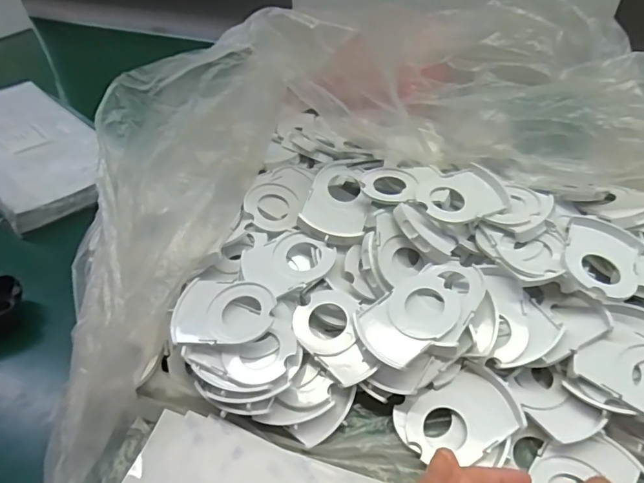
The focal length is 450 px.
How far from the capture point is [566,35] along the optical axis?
1.468ft

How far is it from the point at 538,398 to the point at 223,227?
11.19 inches

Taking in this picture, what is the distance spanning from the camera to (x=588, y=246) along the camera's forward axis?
1.148 feet

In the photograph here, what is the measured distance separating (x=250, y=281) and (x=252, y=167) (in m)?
0.122

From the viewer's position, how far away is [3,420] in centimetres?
35.4

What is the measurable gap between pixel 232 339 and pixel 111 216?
0.135 meters

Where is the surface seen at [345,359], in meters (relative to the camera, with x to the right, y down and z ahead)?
(0.018, 0.088, 0.337)

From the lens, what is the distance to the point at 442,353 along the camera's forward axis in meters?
0.320

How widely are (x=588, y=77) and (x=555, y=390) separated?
0.308 meters

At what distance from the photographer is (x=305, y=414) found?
0.323 metres

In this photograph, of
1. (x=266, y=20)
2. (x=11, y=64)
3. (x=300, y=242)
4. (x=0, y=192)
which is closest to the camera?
(x=266, y=20)

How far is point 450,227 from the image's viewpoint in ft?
1.222

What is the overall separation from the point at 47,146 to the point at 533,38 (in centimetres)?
58.8

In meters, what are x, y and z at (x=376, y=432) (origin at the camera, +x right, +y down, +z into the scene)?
(0.039, 0.135, 0.319)

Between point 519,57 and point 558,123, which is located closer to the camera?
point 558,123

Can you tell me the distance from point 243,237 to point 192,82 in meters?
0.159

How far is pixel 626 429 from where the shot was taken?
297 mm

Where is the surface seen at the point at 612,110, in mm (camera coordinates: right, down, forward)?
(237, -107, 354)

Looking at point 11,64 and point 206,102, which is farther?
point 11,64

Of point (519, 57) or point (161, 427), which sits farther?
point (519, 57)

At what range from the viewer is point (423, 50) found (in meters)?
0.554

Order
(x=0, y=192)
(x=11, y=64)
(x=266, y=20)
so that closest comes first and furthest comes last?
(x=266, y=20)
(x=0, y=192)
(x=11, y=64)

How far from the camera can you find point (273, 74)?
40.6cm
